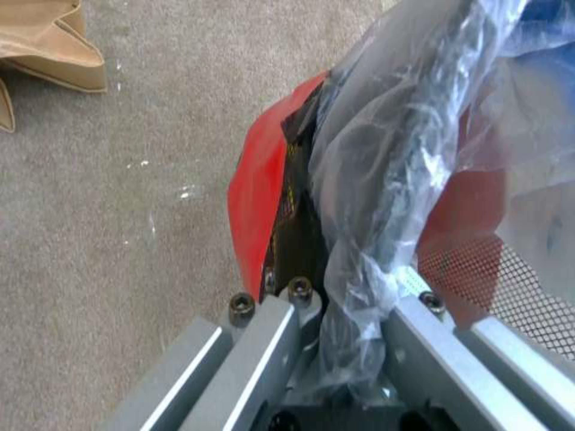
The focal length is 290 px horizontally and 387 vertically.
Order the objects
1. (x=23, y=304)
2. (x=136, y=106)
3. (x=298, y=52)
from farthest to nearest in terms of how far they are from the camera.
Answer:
1. (x=298, y=52)
2. (x=136, y=106)
3. (x=23, y=304)

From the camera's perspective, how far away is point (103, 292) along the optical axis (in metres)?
0.329

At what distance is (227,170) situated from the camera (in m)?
0.411

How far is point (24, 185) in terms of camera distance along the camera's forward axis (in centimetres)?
32.0

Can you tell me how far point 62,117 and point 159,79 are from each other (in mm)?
118

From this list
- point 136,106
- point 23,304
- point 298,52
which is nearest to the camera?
point 23,304

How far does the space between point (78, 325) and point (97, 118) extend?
0.185 meters

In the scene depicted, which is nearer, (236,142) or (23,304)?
(23,304)

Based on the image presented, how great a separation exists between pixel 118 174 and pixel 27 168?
90 mm

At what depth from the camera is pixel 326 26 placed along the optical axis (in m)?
0.512

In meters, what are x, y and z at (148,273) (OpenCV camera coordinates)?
(-0.165, 0.053, 0.347)

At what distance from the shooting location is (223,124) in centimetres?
41.9

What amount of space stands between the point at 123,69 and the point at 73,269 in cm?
19.8

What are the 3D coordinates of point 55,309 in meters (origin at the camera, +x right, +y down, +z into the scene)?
(-0.250, 0.076, 0.313)

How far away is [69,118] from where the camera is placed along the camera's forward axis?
0.346m

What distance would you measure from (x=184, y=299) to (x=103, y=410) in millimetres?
117

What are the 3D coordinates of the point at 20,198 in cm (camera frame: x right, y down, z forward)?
(-29.2, -1.4, 31.8)

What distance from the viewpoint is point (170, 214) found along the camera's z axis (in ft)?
1.217

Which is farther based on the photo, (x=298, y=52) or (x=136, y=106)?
(x=298, y=52)

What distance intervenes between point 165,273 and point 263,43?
298mm

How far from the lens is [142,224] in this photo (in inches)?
14.02

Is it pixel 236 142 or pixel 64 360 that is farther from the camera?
pixel 236 142

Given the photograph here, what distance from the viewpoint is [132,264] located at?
0.344 m
